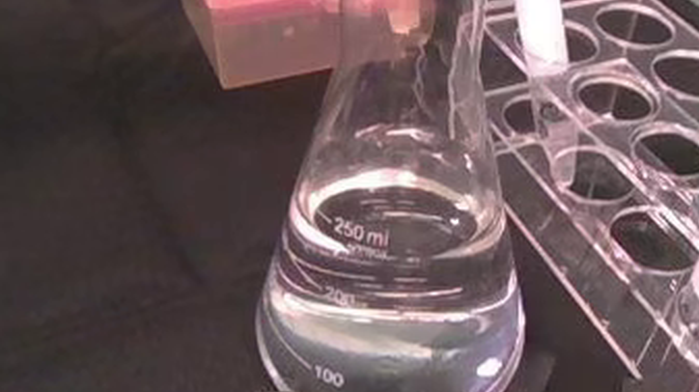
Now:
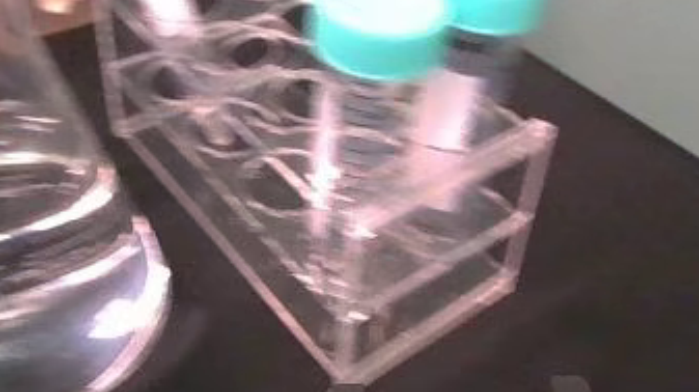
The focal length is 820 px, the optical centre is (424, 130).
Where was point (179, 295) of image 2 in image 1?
[529, 335]
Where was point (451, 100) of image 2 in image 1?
out of view
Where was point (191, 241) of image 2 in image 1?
[537, 278]
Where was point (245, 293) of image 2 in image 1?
[591, 344]
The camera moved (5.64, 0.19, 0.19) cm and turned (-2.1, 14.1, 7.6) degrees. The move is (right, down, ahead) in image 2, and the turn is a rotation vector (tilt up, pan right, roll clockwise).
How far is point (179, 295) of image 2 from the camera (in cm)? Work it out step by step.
Same point in image 1: (529, 335)
Lens distortion: small
Without the rotation = (529, 335) rotated by (2.1, -14.1, -7.6) degrees = (351, 300)
Parallax in x = 351 - 179 = 172 px
Pixels from centre = 351 - 424 = -73 px
Depth = (focal length · move right - pixels from centre · move ahead) / parallax = (820 · 5.64 - (-73) · 0.19) / 172 = (4624.8 - (-13.87)) / 172 = 4638.67 / 172 = 27.0 cm
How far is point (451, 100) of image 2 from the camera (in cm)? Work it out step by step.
Same point in image 1: out of view, so can't triangulate
Depth by eye ≈ 23.0 cm
